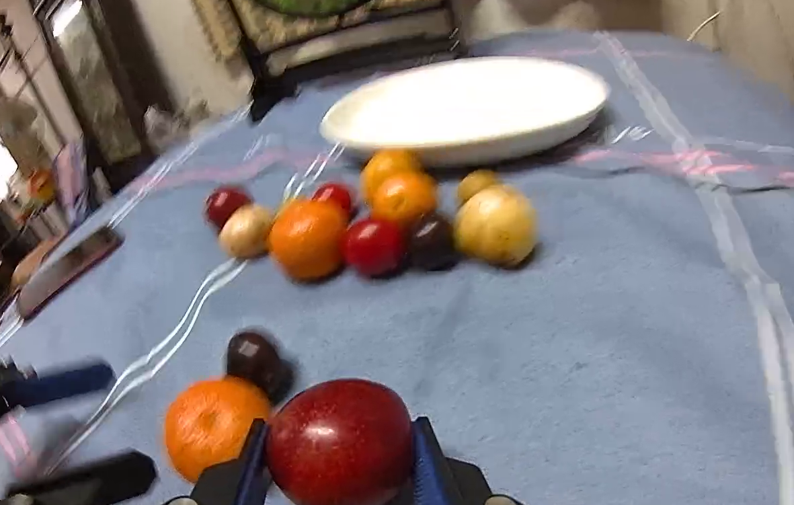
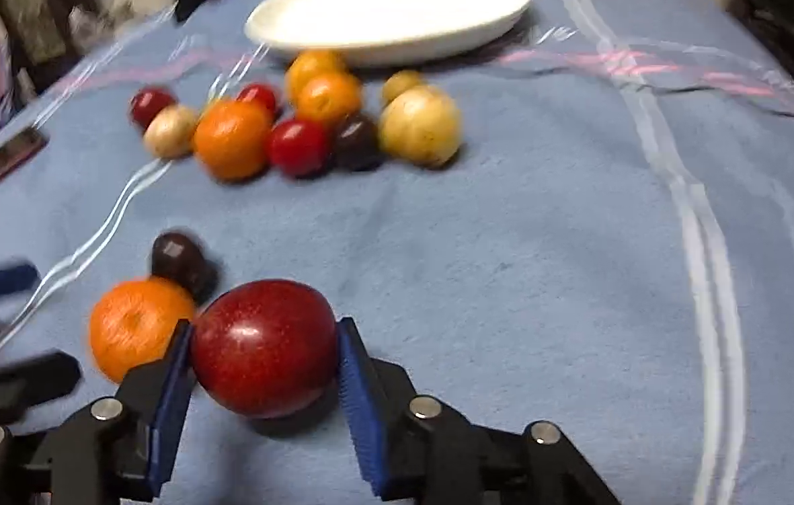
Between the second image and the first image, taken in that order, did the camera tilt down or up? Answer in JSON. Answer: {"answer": "up"}
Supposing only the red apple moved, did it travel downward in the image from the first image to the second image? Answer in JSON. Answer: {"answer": "no"}
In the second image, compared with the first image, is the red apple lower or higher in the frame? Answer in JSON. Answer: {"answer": "higher"}
